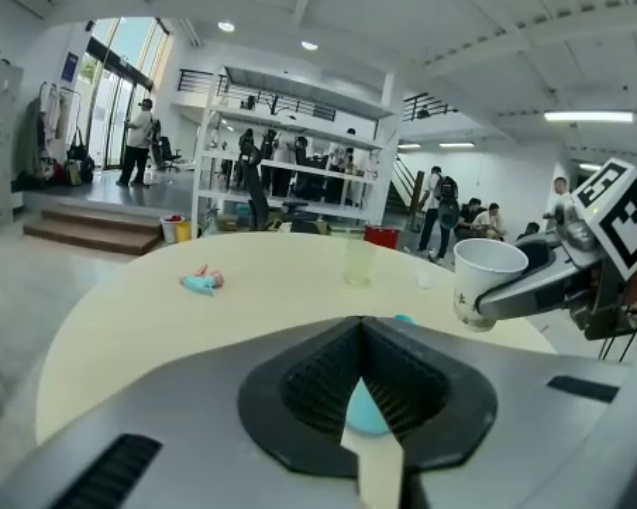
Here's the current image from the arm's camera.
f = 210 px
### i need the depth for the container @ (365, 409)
Close to 0.210 m.

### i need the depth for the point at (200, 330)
Close to 0.327 m.

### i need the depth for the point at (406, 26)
Close to 1.372 m.

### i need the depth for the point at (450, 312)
Close to 0.455 m.

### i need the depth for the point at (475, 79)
Close to 1.874 m.

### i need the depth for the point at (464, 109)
Close to 2.486 m.

